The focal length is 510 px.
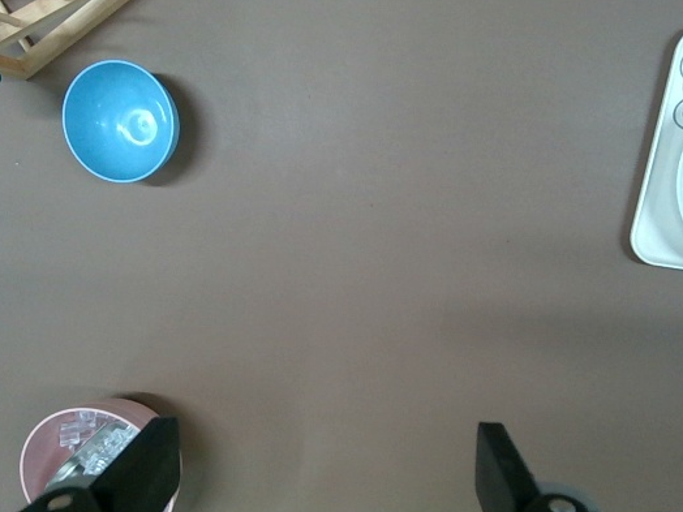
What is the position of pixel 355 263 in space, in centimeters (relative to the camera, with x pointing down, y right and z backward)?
(1.0, 1.7, -62.2)

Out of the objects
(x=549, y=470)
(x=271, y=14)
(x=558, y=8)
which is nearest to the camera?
(x=558, y=8)

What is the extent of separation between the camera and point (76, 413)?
0.651 meters

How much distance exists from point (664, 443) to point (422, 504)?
0.314 m

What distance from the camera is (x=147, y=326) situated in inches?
26.55

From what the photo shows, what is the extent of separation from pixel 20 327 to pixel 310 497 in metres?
0.459

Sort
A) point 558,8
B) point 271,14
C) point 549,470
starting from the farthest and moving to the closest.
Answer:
point 549,470
point 271,14
point 558,8

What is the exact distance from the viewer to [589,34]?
1.782 ft

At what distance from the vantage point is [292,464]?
680mm

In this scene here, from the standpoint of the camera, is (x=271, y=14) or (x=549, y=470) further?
(x=549, y=470)

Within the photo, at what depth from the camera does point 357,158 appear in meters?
0.601

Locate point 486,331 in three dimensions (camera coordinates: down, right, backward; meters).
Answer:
(0.093, 0.179, -0.614)

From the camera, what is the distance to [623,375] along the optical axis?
59.9cm

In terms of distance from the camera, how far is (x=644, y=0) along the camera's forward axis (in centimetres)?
53.0

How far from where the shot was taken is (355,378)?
2.124 ft

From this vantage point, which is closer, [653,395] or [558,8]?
[558,8]

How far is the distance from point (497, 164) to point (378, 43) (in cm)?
19.5

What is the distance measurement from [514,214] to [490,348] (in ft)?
0.549

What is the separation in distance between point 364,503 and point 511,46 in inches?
23.70

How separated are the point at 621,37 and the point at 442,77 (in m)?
0.198

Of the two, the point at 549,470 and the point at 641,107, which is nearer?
the point at 641,107

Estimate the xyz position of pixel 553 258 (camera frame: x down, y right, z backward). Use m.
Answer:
(0.003, 0.251, -0.589)

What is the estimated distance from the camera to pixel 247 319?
65.4 centimetres
